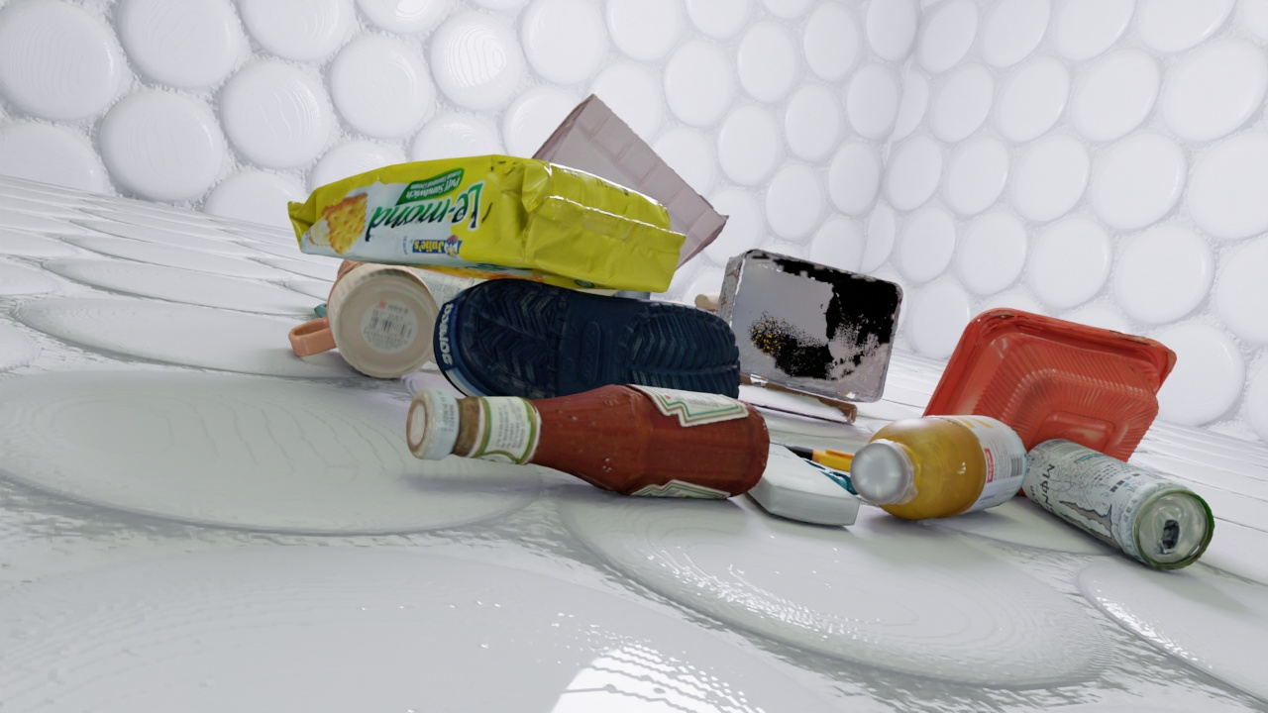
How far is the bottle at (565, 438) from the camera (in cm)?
48.8
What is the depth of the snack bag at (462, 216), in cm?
61.7
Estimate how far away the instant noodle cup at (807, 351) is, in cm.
115.6
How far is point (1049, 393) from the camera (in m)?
0.724
